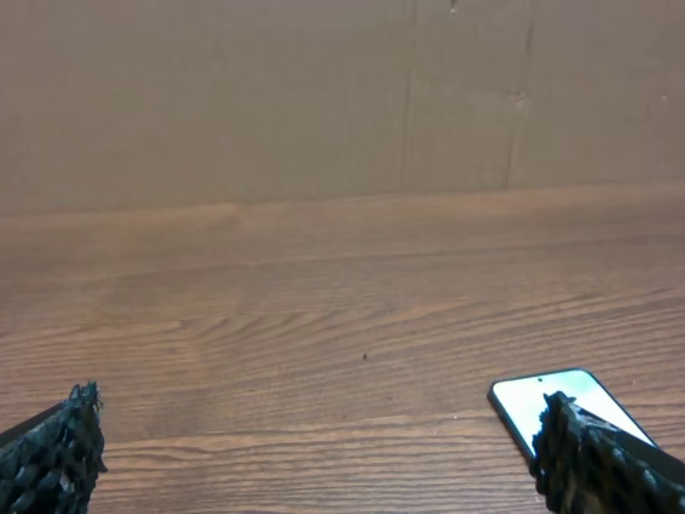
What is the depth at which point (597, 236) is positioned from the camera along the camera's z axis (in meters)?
0.52

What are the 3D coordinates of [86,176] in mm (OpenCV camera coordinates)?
(-325, -102, 572)

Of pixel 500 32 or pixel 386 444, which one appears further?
pixel 500 32

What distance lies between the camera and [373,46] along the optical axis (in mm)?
546

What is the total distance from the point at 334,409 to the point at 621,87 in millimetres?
566

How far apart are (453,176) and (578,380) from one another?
1.200 feet

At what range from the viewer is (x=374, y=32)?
1.771ft

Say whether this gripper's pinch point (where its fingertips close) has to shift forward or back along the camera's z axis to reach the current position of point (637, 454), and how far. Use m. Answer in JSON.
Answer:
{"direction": "back", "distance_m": 0.023}

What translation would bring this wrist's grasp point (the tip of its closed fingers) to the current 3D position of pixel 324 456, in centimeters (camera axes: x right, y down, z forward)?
(-0.6, 8.6, 18.4)

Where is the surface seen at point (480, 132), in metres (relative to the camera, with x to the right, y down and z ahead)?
(0.178, -0.162, 0.609)

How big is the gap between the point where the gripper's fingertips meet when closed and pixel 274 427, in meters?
0.22

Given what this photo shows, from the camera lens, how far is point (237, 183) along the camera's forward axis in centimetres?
60.1

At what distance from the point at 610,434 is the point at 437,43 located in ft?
1.83

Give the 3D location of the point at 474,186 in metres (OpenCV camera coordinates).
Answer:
(0.180, -0.097, 0.642)

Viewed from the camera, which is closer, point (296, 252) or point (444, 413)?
point (444, 413)

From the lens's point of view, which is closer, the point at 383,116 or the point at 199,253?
the point at 199,253

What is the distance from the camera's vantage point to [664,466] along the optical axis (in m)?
0.07

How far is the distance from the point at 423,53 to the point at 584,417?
547 mm

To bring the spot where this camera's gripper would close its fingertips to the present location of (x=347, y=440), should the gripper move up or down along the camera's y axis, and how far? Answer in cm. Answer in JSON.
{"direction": "down", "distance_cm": 8.1}

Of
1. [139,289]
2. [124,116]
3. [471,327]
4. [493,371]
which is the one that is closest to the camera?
[493,371]

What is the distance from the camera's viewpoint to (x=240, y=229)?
54.5 centimetres

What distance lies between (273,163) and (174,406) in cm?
36.0

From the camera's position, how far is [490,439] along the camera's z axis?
0.955 ft

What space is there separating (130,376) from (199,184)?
0.32m

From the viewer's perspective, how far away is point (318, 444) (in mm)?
286

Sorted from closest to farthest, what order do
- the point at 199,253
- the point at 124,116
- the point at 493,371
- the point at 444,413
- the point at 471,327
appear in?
1. the point at 444,413
2. the point at 493,371
3. the point at 471,327
4. the point at 199,253
5. the point at 124,116

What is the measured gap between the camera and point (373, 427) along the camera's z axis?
29.8 centimetres
